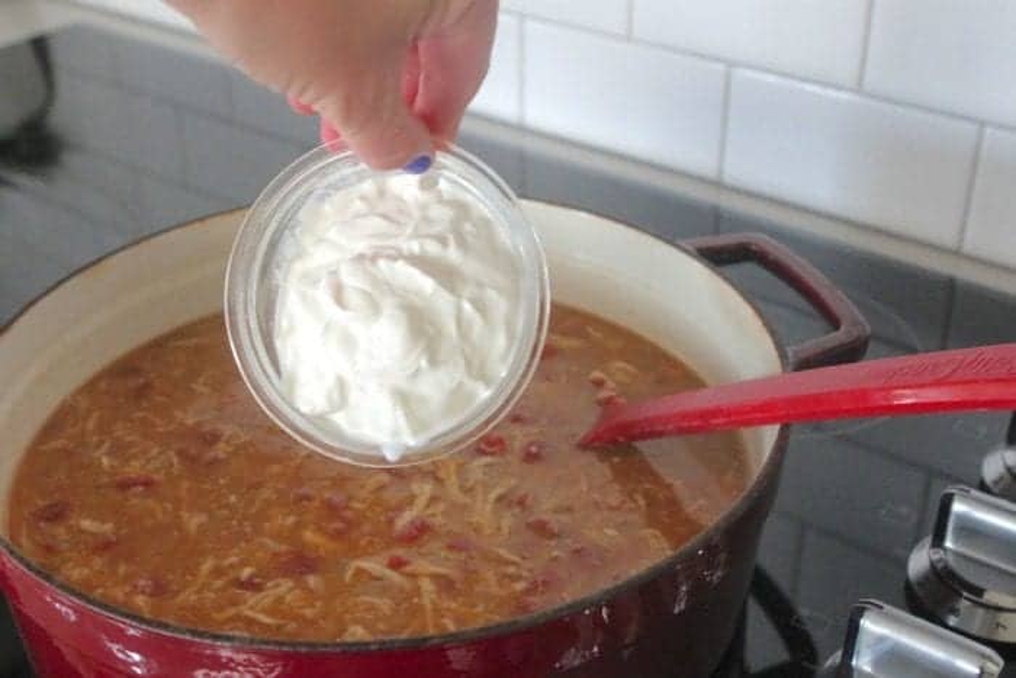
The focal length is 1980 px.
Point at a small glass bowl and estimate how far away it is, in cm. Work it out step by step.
Location: (269, 272)
Edge pixels: (228, 280), (547, 315)
Span in pixels = √((547 − 228)² + (315 − 280)²) = 321 px
Real span ≈ 10.9 cm
Distance from the camera = focal length × real span / span in pixels = 1980 × 10.9 / 321 = 67.2 cm
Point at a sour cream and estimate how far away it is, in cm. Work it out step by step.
Location: (396, 311)
Edge pixels: (362, 439), (431, 177)
Span in pixels = √((431 − 362)² + (439 − 177)²) = 271 px
Real span ≈ 8.8 cm
Distance from the camera = focal length × real span / span in pixels = 1980 × 8.8 / 271 = 64.3 cm
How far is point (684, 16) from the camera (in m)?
0.843
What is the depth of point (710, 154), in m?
0.872
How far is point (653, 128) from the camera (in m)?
0.884
